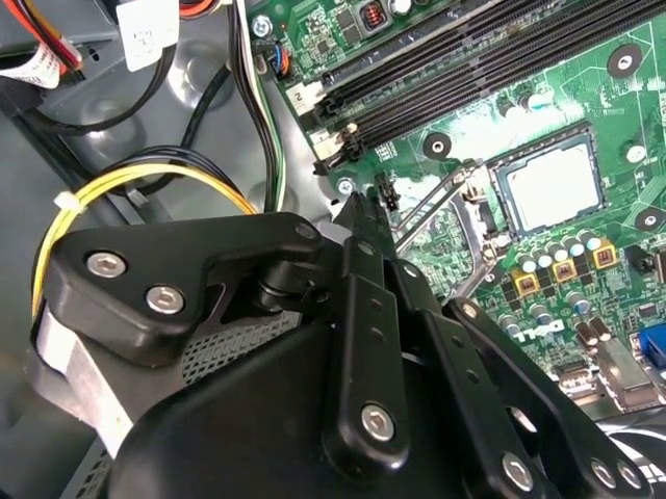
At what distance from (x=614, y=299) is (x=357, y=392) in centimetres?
20.2

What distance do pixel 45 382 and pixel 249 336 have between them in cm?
4.3

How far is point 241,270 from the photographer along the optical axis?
0.329 feet

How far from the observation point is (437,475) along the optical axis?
67 mm

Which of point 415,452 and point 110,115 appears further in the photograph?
point 110,115

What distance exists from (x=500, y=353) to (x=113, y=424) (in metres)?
0.090

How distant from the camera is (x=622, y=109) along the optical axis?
0.165 metres

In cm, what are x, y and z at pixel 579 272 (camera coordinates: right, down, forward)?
(12.4, 1.3, 20.4)

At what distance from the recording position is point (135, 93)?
18.4 cm

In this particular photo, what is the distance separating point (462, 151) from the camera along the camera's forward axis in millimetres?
178

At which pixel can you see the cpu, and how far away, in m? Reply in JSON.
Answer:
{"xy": [549, 186], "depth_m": 0.175}

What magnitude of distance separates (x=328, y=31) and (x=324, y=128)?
3.6 centimetres

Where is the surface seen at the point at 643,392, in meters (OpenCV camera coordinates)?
(0.150, 0.071, 0.196)

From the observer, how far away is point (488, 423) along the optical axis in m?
0.075

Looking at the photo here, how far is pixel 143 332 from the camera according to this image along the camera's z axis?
0.068m

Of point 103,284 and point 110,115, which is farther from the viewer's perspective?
point 110,115

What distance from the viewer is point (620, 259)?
0.200 meters

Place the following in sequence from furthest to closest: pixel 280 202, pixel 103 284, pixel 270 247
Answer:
pixel 280 202 → pixel 270 247 → pixel 103 284
